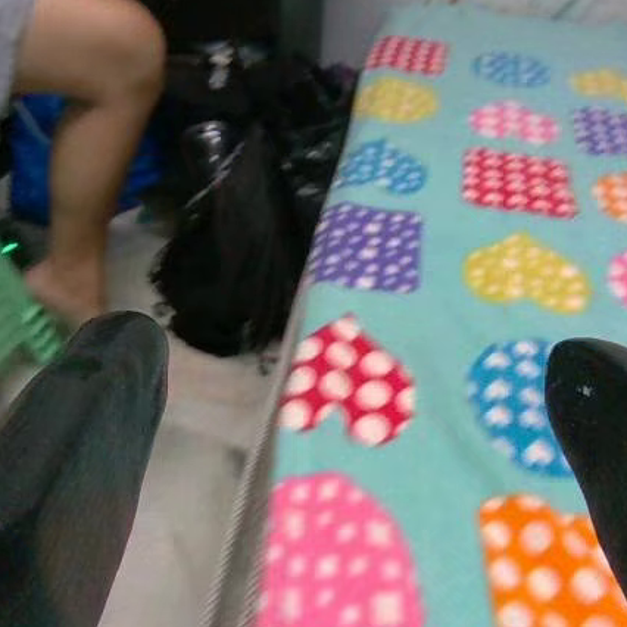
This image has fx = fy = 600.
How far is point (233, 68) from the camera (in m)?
0.97
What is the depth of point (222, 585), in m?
0.42
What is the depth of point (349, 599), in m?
0.38
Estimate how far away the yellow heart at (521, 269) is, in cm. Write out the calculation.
Real span ~ 12.5 cm
Edges: (465, 261), (587, 280)
Span in pixels = sqrt((587 - 465)**2 + (280 - 261)**2) = 123 px
Depth = focal length * real span / span in pixels = 600 * 12.5 / 123 = 61.0 cm
